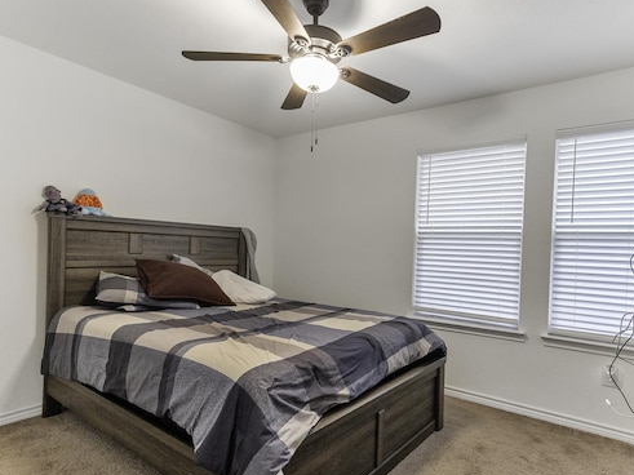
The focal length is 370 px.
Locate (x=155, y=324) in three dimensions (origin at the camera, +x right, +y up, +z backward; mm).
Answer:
(-897, -496, -2144)

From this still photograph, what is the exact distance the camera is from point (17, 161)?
2.65 m

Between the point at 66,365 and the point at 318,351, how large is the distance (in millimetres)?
1712

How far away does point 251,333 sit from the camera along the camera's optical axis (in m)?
2.04

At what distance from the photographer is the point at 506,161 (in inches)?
110

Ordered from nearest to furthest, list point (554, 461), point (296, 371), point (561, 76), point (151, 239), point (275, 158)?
1. point (296, 371)
2. point (554, 461)
3. point (561, 76)
4. point (151, 239)
5. point (275, 158)

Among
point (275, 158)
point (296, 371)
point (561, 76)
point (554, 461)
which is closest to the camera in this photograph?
point (296, 371)

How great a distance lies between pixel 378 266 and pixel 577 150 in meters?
1.86

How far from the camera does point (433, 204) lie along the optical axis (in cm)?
319

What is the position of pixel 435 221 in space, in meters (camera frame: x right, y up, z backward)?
(1.07, 0.14, -3.17)

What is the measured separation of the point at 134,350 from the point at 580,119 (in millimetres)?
3155

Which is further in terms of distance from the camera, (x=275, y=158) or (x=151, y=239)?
(x=275, y=158)

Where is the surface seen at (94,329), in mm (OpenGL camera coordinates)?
(-1271, -539, -2235)

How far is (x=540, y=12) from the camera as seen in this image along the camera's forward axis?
1.86m

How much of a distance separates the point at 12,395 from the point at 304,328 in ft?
6.76

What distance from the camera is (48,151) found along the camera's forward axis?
2.79 m

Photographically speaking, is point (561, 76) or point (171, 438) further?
point (561, 76)

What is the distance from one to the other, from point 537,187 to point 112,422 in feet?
10.2

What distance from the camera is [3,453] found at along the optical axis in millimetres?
2193

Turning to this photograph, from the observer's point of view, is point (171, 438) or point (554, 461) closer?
point (171, 438)

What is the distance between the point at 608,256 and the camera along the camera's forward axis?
232 centimetres

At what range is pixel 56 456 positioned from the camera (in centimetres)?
214

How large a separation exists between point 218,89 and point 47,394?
2577 mm
